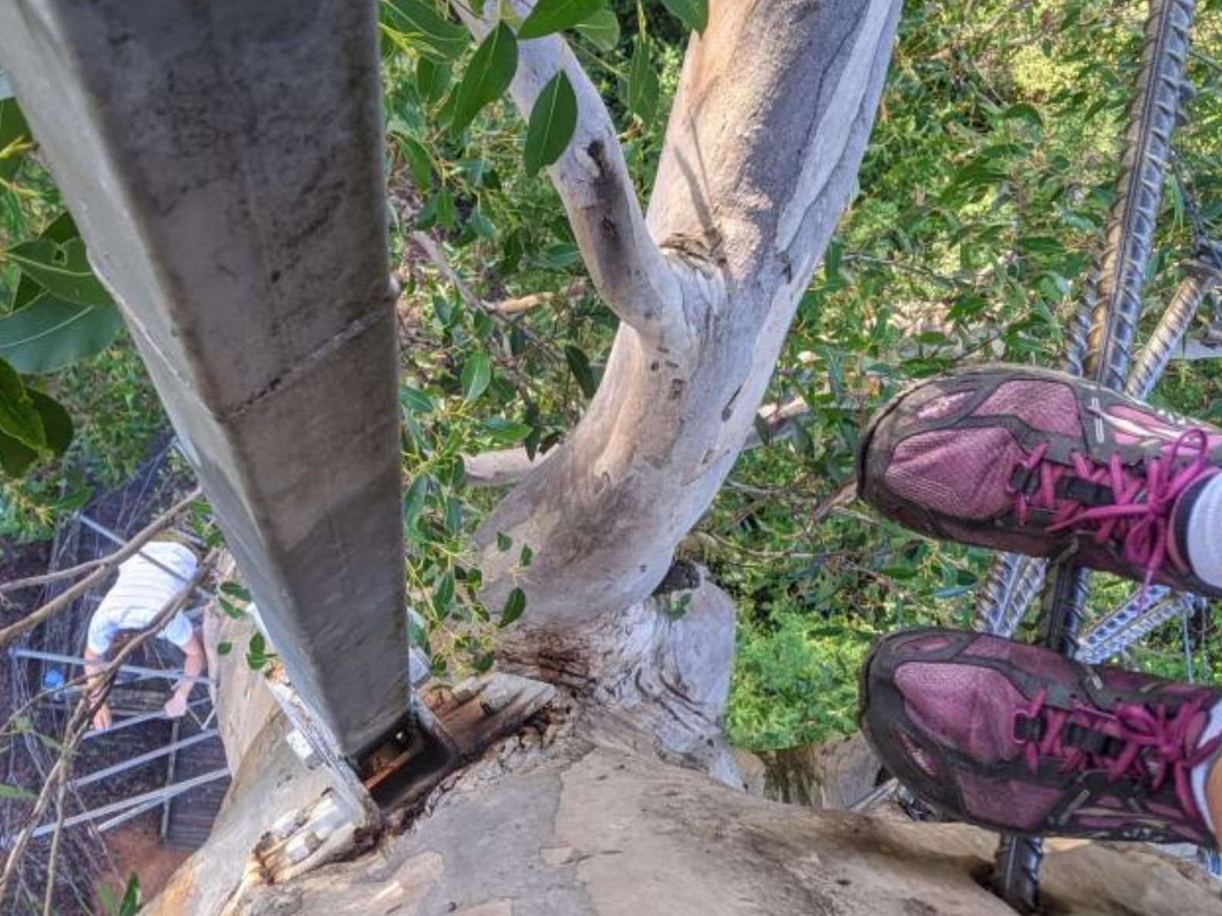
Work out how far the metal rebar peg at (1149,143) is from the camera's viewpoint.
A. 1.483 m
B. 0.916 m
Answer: B.
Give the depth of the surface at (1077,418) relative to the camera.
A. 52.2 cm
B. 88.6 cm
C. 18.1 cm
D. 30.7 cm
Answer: B.
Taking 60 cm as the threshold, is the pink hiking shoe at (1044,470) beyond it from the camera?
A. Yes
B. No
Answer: A.
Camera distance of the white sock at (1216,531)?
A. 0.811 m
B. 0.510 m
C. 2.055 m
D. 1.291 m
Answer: A.
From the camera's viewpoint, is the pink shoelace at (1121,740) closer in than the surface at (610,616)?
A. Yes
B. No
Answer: A.
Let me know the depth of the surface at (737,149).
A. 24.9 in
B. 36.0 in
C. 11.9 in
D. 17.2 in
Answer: B.
